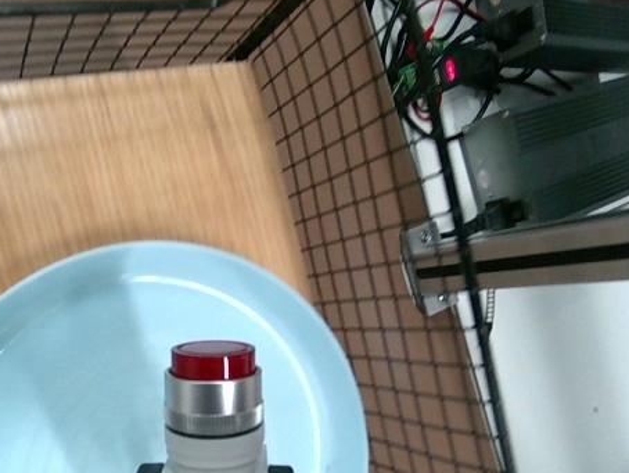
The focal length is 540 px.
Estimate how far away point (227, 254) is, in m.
0.212
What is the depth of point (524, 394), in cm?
55.7
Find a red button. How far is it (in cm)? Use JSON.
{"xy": [198, 361], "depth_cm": 14.1}
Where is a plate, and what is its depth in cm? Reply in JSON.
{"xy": [32, 423], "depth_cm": 19.7}
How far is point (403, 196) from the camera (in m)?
0.492
